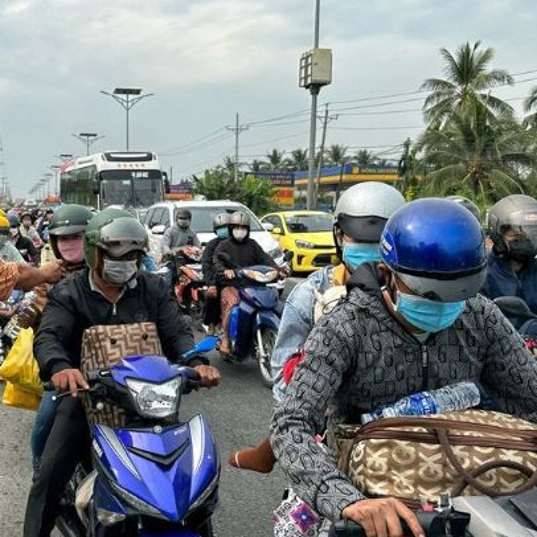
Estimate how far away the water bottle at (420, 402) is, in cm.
206.8
